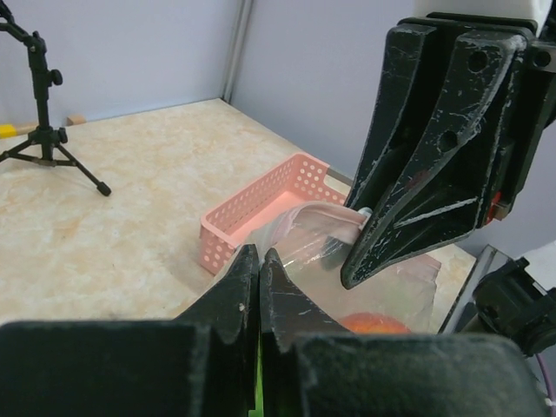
More than 45 centimeters between the camera and the spot at x=404, y=131? Write 1 for yes and 0 for no. Answer: 0
Of the spot at x=553, y=307 and the spot at x=488, y=237, which has the smaller depth? Answer: The spot at x=553, y=307
What's the depth to the spot at x=532, y=192 (centimetres)? A rough figure will do. Answer: ~70 centimeters
How far is the spot at x=423, y=158 from where the picture was taken (centimetres)? A rough figure will do. Answer: ~17 centimeters
Give me the depth of the spot at x=59, y=118. I need it in centimetres. A rough figure will do. Answer: ~70 centimeters
